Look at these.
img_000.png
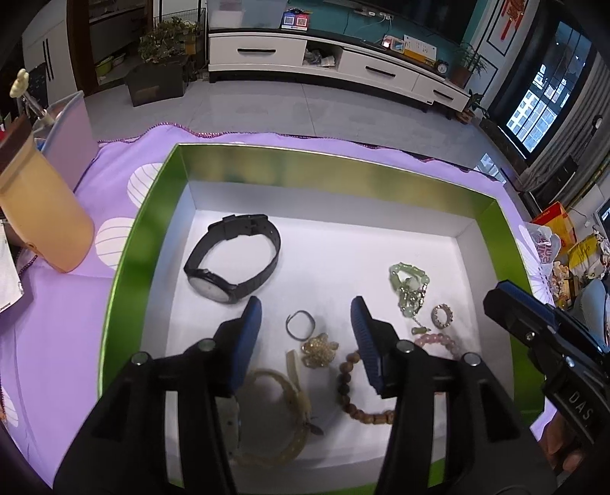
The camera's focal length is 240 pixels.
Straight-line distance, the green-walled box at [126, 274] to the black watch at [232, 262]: 8.9 cm.
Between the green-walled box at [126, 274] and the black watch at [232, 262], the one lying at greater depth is the black watch.
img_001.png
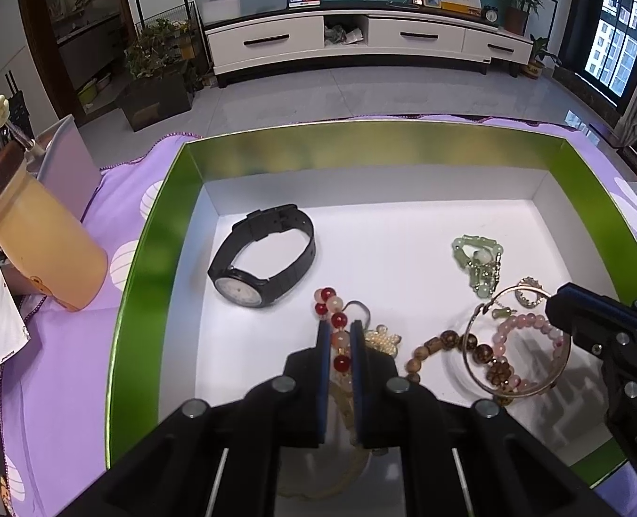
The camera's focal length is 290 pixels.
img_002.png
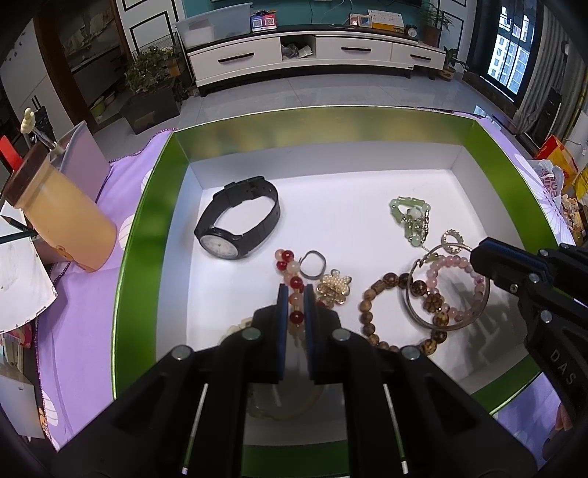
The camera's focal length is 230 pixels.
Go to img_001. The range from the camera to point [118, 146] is 118.8 cm.
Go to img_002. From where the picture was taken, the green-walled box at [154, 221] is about 12.4 cm away.
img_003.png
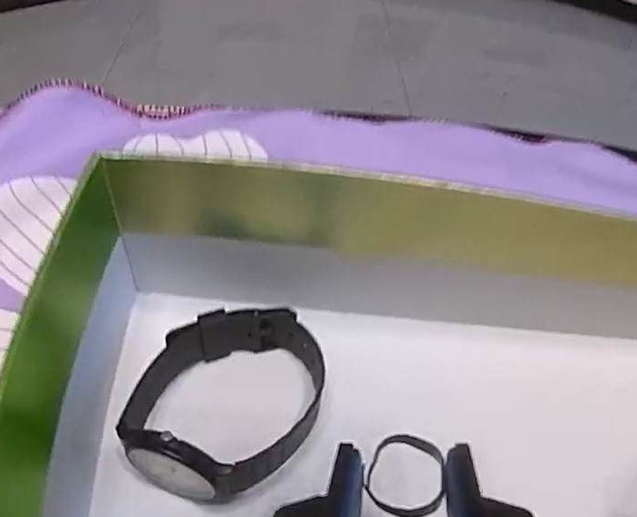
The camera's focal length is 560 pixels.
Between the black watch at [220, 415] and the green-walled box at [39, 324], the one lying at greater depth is the black watch.
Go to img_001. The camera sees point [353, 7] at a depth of 107.6 cm.
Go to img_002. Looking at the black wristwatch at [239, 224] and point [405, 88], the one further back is point [405, 88].
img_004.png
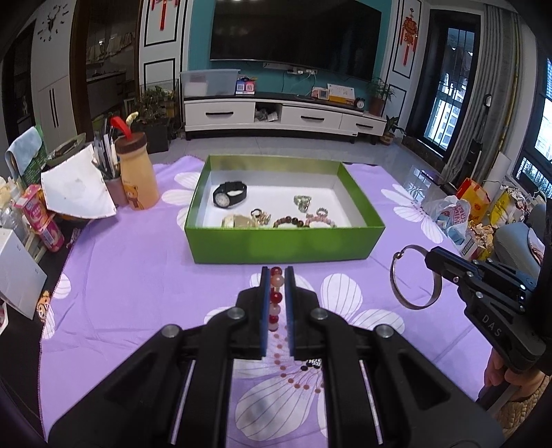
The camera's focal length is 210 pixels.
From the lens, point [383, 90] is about 188.4 cm away.
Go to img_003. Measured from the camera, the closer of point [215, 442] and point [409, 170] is point [215, 442].
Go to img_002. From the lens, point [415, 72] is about 148.0 cm away.
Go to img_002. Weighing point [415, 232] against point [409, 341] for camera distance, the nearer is point [409, 341].
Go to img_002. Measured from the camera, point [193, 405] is 5.6 cm away.
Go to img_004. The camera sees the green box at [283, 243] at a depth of 27.6 cm.
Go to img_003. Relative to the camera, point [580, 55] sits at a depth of 136.1 cm.
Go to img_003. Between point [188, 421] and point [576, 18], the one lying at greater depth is point [576, 18].
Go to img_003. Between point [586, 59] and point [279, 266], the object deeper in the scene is point [586, 59].
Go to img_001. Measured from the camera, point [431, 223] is 19.9 cm away.
